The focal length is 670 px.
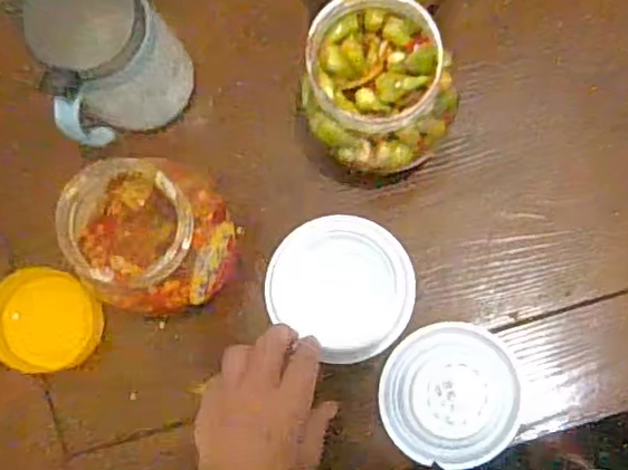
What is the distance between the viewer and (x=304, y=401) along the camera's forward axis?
44.2 cm

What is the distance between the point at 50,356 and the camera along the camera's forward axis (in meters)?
0.573

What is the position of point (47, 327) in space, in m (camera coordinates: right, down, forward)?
(-0.203, 0.077, 0.572)

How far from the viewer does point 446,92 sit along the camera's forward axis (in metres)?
0.480

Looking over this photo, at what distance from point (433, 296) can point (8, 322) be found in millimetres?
463

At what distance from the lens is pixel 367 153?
0.490 meters

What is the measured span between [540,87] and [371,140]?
0.366m

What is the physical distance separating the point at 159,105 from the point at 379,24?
19.3 cm

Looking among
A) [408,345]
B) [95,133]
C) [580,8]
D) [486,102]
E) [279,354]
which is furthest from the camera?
[486,102]

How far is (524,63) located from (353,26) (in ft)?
1.134

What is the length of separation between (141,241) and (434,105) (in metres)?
0.221

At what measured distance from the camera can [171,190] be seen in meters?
0.438

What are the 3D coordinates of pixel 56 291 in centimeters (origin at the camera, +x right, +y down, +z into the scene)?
(-19.4, 4.9, 57.2)

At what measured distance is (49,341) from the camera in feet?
1.880

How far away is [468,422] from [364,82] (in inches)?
9.92

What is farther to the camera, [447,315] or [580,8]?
[447,315]

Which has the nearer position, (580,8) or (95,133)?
(95,133)

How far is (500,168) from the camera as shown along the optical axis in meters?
0.796

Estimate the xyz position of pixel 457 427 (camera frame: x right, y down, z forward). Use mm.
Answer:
(104, 140, 469)

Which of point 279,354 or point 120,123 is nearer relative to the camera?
point 279,354

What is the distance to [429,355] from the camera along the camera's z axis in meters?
0.488

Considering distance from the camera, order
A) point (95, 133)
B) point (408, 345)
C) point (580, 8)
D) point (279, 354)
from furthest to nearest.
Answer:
point (580, 8), point (95, 133), point (408, 345), point (279, 354)

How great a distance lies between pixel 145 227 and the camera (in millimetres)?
496
